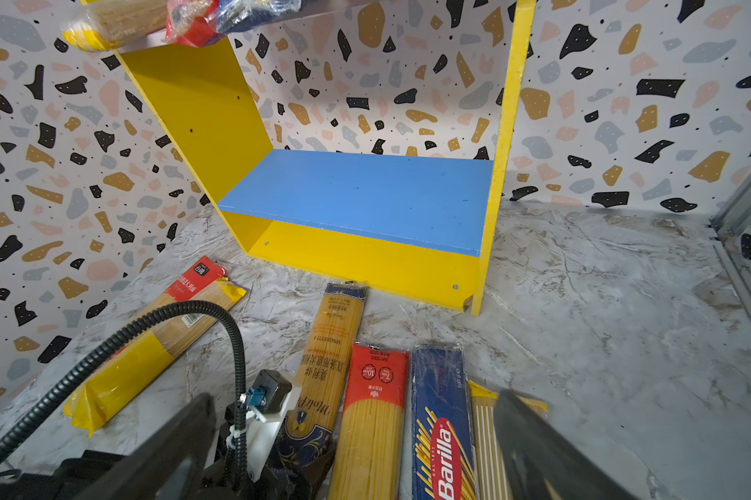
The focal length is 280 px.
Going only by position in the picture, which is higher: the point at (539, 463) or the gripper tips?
The gripper tips.
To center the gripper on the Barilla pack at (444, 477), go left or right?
right
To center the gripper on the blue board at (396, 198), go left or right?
right
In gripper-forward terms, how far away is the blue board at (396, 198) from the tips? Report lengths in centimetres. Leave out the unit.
38.5
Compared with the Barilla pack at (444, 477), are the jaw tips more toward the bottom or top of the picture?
Top.
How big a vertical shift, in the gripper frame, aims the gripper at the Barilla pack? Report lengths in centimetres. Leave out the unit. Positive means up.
-25.4
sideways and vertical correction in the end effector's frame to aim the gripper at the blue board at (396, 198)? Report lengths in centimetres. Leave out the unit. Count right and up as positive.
7.3, -5.9
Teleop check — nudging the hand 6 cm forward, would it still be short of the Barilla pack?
Yes.
